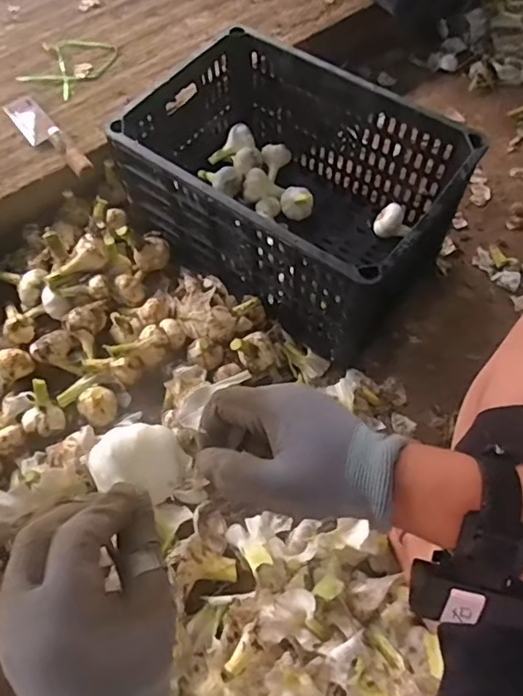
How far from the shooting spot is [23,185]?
852mm

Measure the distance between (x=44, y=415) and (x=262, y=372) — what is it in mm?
315

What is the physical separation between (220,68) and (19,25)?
48.9 centimetres

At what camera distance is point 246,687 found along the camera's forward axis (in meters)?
0.609

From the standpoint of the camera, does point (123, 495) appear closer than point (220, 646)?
Yes

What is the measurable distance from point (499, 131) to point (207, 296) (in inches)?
26.89

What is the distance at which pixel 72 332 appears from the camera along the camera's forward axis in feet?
2.669

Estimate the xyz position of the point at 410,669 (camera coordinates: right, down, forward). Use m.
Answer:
(0.167, 0.361, 0.605)

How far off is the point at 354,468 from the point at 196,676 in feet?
1.563

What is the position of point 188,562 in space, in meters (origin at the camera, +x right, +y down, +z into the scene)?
(-0.091, 0.266, 0.668)

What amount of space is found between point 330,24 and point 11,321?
2.622ft

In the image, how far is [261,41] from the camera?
2.757ft

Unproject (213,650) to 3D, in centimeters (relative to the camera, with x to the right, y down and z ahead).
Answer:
(-5.7, 35.8, 63.8)

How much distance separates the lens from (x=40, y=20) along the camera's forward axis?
41.46 inches

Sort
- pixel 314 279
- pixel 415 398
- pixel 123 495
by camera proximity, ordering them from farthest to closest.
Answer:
pixel 415 398 → pixel 314 279 → pixel 123 495

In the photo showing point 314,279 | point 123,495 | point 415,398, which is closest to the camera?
point 123,495

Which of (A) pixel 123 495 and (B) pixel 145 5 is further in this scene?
(B) pixel 145 5

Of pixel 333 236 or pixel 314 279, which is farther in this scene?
pixel 333 236

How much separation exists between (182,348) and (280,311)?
0.160 metres

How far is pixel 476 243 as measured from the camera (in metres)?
0.931

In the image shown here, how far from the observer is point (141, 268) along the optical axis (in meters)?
0.892

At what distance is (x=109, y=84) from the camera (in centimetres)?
96.3

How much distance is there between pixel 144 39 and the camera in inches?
40.20
